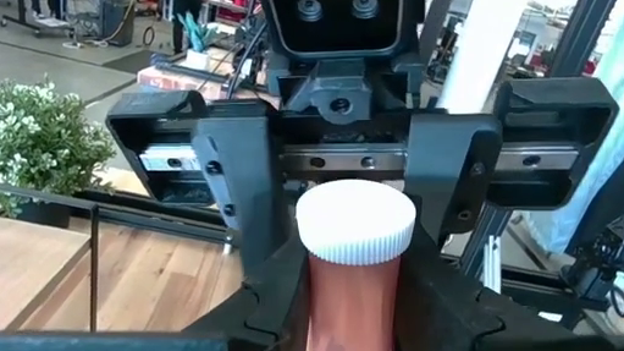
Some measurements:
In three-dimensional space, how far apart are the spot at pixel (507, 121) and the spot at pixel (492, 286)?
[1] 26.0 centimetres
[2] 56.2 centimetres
2
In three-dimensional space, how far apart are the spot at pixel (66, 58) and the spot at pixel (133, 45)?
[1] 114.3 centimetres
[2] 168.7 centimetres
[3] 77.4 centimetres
1
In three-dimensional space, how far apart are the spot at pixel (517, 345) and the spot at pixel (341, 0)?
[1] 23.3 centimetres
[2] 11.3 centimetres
2
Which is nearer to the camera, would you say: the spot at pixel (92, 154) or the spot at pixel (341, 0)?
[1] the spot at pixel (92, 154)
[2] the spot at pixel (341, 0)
2
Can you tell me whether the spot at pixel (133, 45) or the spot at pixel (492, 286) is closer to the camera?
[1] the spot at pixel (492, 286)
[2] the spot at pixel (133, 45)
1
